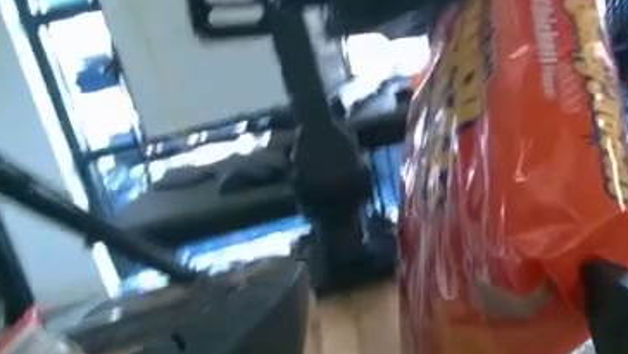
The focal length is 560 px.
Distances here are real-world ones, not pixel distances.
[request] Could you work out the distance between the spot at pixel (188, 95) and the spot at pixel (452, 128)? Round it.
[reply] It comes to 304 centimeters.
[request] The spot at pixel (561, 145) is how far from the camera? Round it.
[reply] The camera is 11 centimeters from the spot at pixel (561, 145).
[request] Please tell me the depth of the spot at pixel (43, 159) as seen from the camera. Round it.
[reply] I'd estimate 331 centimeters.
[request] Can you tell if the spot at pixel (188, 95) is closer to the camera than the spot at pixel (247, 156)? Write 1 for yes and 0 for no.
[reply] 0
